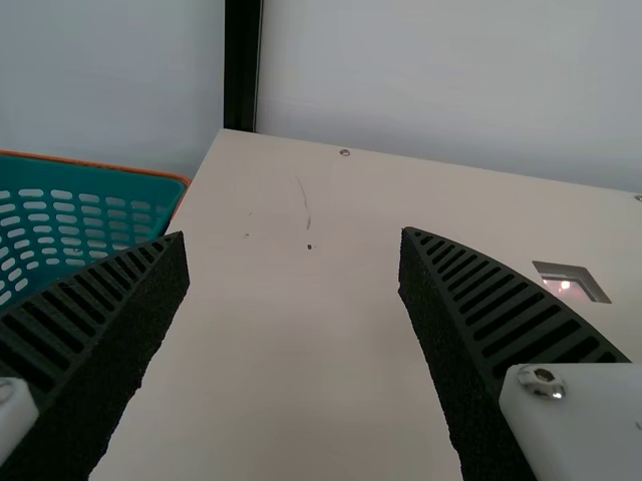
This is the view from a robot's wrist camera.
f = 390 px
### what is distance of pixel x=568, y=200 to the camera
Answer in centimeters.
52.0

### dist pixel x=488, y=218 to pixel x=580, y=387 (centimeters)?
41.4

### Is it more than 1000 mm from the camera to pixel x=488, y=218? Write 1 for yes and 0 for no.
0

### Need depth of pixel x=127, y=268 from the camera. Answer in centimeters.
10.8

